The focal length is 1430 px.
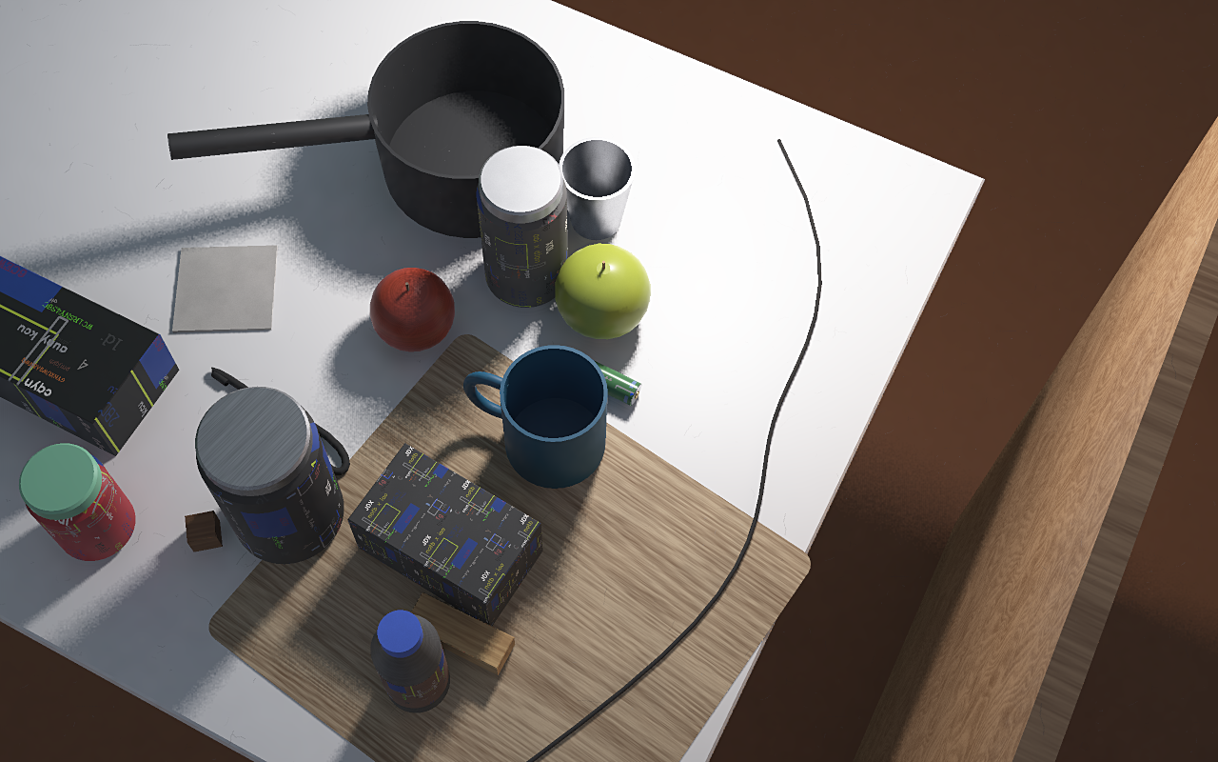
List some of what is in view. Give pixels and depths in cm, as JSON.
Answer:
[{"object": "jar", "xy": [77, 502], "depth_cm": 104.9}]

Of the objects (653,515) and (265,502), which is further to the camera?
(653,515)

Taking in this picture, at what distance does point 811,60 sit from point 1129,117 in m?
0.508

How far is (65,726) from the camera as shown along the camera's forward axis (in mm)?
1792

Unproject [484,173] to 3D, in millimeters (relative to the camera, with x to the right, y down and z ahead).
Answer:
(-98, -164, 1132)

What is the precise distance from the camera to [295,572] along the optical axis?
113.3cm

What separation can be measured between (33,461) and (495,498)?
34.4 centimetres

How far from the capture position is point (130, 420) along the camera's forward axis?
3.846 feet

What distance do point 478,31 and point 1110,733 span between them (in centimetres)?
119.7

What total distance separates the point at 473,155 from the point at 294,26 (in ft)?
0.776

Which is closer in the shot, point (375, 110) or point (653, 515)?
point (653, 515)

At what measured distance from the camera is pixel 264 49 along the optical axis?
4.498 feet

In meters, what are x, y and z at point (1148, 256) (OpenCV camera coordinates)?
(0.442, -0.102, 1.172)

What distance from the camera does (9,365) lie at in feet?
3.742

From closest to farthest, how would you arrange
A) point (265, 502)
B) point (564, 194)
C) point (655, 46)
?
point (265, 502) < point (564, 194) < point (655, 46)

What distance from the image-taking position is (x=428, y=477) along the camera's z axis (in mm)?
1104

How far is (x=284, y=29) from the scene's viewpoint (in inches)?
54.43

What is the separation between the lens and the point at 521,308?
1.247 metres
